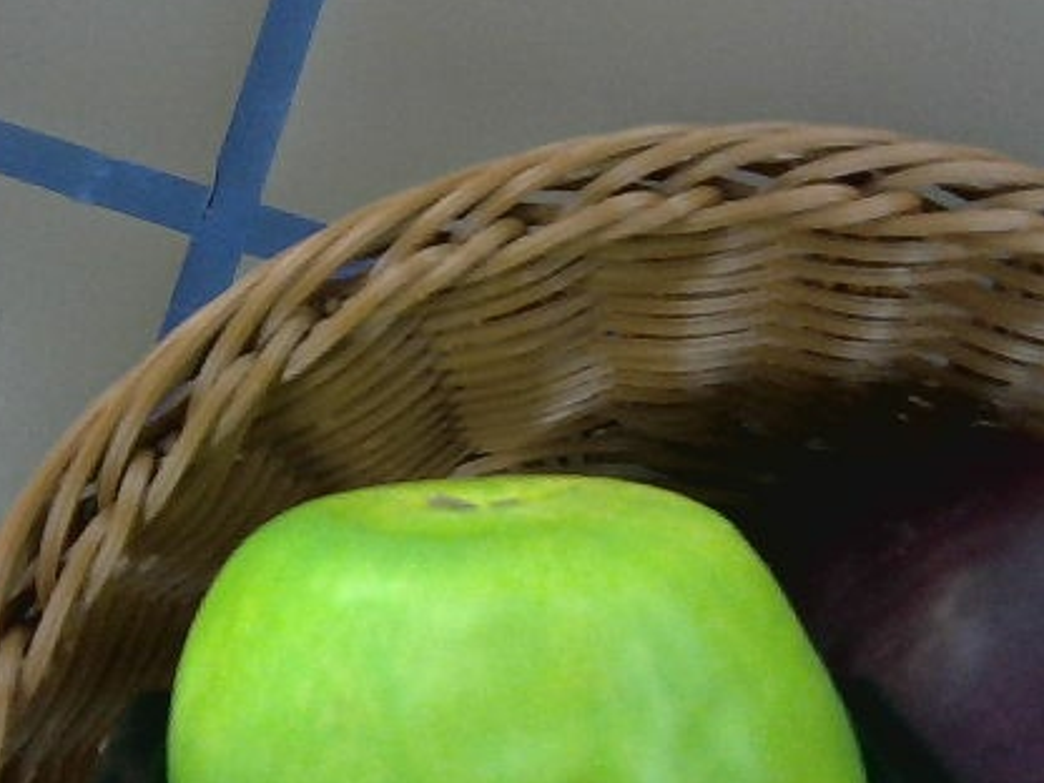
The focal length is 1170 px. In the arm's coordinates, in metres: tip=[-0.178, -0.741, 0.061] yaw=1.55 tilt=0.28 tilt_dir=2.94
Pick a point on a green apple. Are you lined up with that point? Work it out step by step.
Green apple: pixel (520, 708)
Spot straight below the gripper: (497, 726)
Gap right in the picture: about 0.000 m
Gap up in the picture: about 0.006 m
Picture right, in the arm's axes = (cos(yaw), sin(yaw)) = (cos(1.55), sin(1.55)) = (0.021, 1.000)
Picture up, in the arm's axes = (-sin(yaw), cos(yaw)) = (-1.000, 0.021)
Move = gap right * picture right + gap up * picture up = 0.000 * (0.021, 1.000) + 0.006 * (-1.000, 0.021) = (-0.006, 0.000) m
New position = tip + move = (-0.178, -0.741) + (-0.006, 0.000) = (-0.184, -0.741) m
Length of the move = sqrt((-0.006)^2 + 0.000^2) = 0.006 m
Lined up (within 0.02 m)? 0.006 < 0.02, so yes
